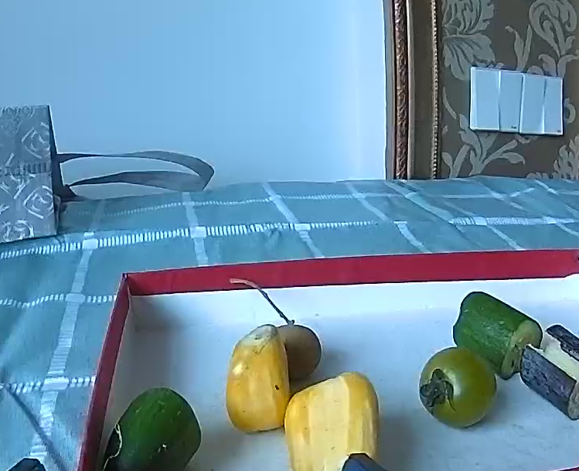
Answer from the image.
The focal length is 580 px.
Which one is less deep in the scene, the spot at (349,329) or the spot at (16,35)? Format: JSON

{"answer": "spot at (349,329)"}

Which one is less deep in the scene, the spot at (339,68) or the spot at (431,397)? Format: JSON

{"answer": "spot at (431,397)"}

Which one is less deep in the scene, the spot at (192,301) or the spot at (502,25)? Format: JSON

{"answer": "spot at (192,301)"}

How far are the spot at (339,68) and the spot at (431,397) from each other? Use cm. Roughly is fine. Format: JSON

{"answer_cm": 62}

